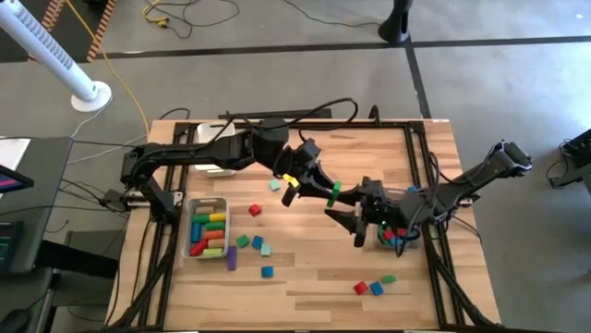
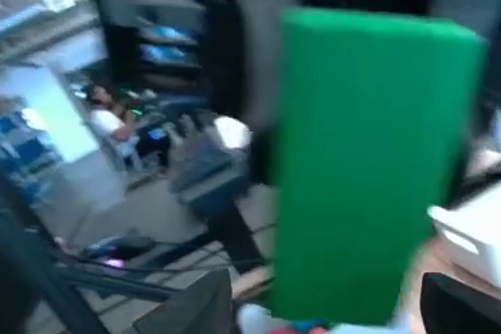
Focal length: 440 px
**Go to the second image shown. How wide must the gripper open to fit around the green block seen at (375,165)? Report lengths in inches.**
For the green block seen at (375,165), the width is 1.3 inches.

